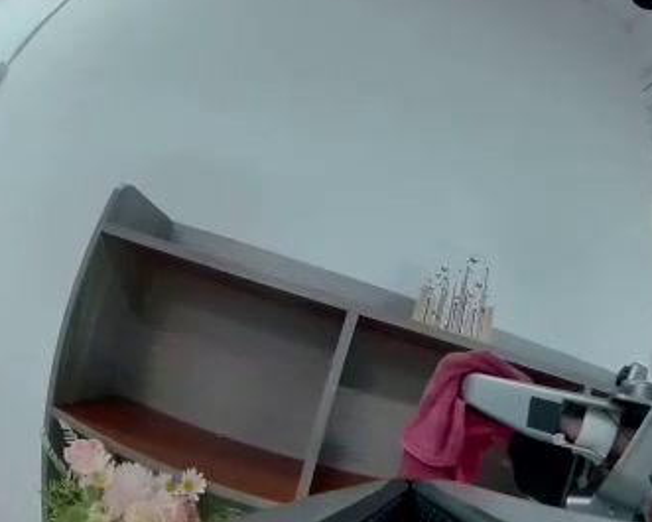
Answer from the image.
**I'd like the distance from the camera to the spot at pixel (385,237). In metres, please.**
0.465

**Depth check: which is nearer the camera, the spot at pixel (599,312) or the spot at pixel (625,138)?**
spot at pixel (599,312)

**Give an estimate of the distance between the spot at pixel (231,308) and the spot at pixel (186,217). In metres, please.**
0.175

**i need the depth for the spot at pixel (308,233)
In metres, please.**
0.472

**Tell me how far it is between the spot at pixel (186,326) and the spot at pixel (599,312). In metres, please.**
0.717

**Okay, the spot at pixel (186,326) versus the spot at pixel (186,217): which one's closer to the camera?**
spot at pixel (186,326)

